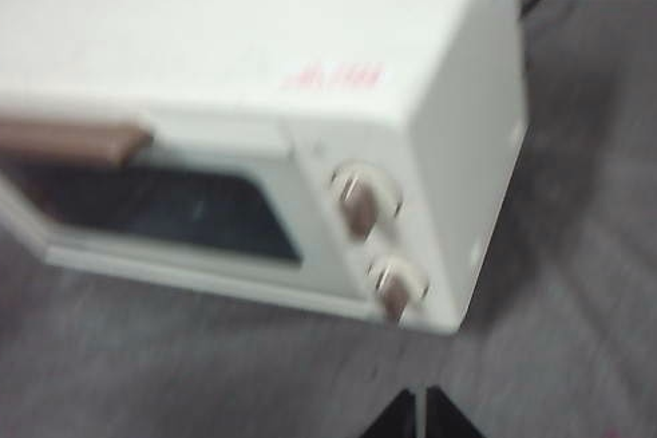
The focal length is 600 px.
gripper centering move for the beige handle seen at [48, 141]:
left by 190 mm; up by 18 mm
tool tip to the beige handle seen at [48, 141] along axis:
210 mm
